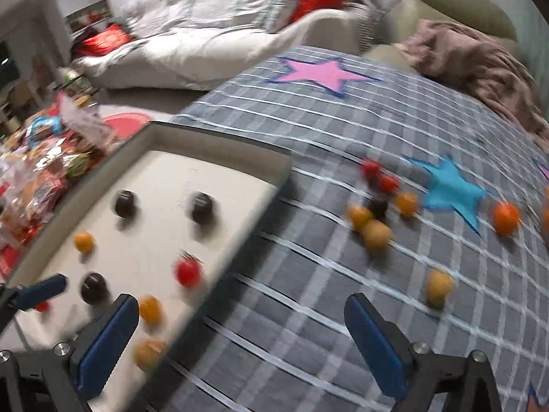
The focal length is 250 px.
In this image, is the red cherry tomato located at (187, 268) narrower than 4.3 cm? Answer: yep
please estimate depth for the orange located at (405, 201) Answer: Close to 7.4 in.
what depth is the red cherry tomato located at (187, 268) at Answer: The depth is 7.0 in.
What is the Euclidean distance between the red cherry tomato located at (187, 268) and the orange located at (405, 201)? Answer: roughly 7.8 in
